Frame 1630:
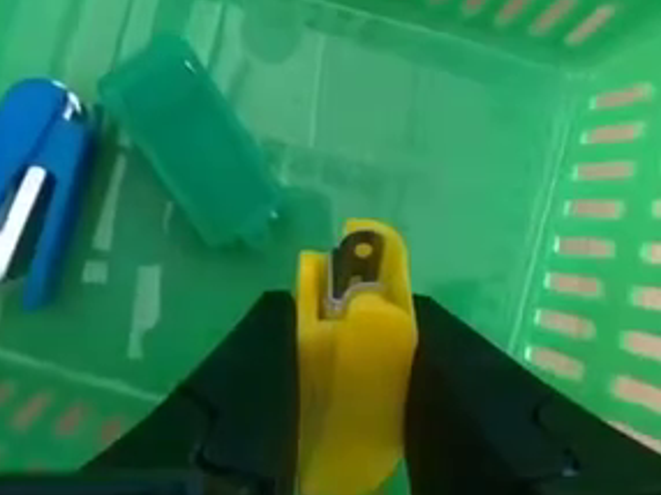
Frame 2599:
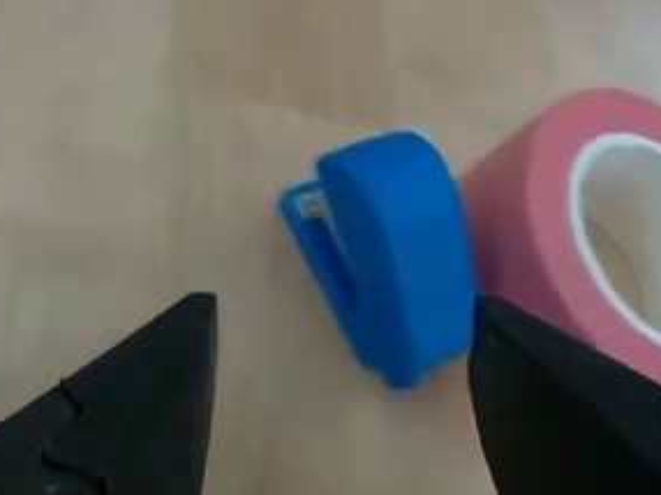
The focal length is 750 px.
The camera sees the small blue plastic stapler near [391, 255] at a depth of 10.9 centimeters.
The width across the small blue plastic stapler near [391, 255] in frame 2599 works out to 2.5 centimeters.
